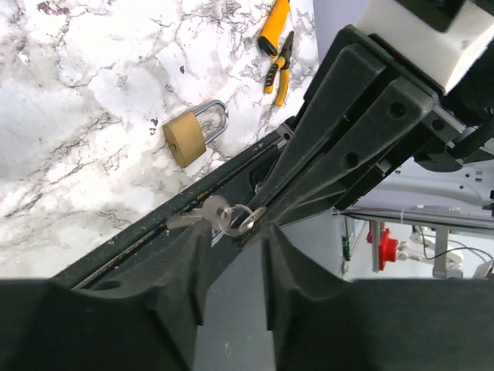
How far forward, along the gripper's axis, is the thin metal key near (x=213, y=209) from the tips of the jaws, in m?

About 0.017 meters along the axis.

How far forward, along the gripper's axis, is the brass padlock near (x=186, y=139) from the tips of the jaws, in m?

About 0.196 meters along the axis.

